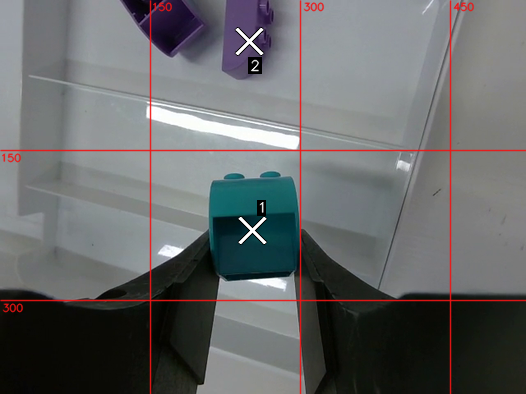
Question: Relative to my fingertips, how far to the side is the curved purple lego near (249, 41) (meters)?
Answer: Measured sideways from the fingers, the position of the curved purple lego near (249, 41) is 0.007m left.

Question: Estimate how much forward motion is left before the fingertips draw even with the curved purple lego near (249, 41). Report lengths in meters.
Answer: The curved purple lego near (249, 41) lies ahead of the gripper tips, along the gripper axis, by 0.110m.

